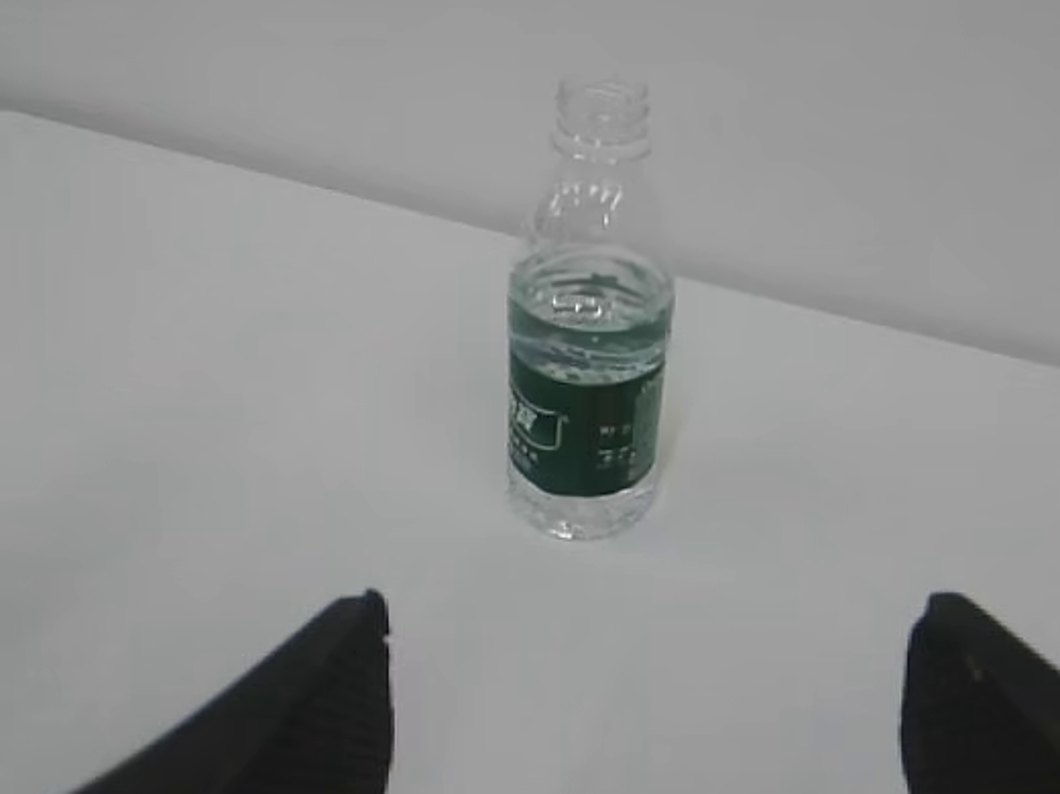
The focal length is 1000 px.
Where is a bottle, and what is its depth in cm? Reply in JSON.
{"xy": [593, 290], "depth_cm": 33.7}
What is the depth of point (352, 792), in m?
0.10
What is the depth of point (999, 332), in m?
0.56
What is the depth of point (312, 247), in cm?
55.4
